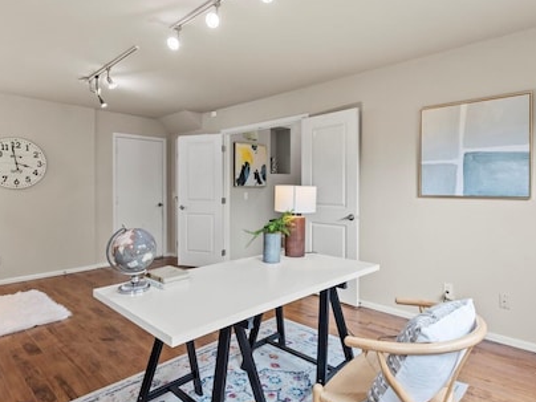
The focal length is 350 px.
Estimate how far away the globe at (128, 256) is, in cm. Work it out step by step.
Endpoints: (132, 227), (132, 294)
True size ≈ 30.7 cm
Size in pixels = 294 - 227 = 67 px
Depth = focal length × true size / size in pixels = 350 × 30.7 / 67 = 160.4 cm
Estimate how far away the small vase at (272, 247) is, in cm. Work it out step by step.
Endpoints: (273, 232), (271, 264)
True size ≈ 19.7 cm
Size in pixels = √((273 - 271)² + (264 - 232)²) = 32 px
Depth = focal length × true size / size in pixels = 350 × 19.7 / 32 = 215.5 cm
